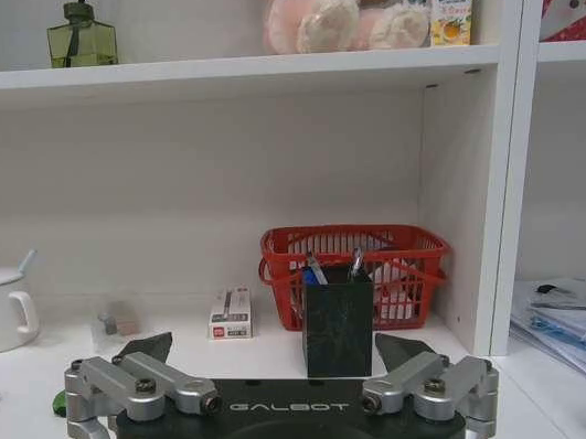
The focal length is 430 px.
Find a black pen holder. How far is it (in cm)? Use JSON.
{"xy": [337, 321], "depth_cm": 46.5}
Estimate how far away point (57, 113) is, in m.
0.710
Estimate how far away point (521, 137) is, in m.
0.450
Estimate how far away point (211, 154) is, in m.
0.710
